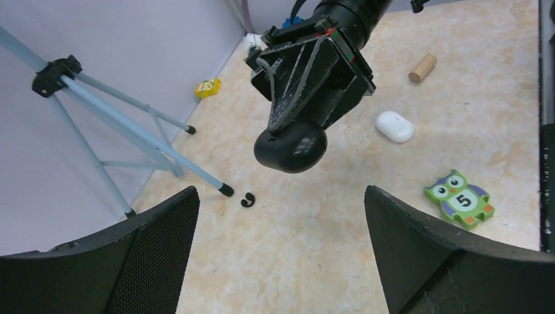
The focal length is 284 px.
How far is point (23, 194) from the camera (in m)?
0.504
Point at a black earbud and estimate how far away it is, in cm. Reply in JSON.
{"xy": [248, 200], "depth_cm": 50.5}
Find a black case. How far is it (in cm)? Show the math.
Position in the image: (290, 147)
Edge pixels: (286, 127), (298, 173)
Span in pixels = √((298 - 286)² + (173 - 127)²) = 48 px
Physical span ≈ 3.3 cm
Depth = focal length × physical span / span in pixels = 284 × 3.3 / 48 = 19.5 cm
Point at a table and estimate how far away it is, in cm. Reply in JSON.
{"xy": [314, 248], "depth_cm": 40.8}
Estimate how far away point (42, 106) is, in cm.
51.7
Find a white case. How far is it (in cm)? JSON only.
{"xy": [393, 126], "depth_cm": 44.3}
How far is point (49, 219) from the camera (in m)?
0.538
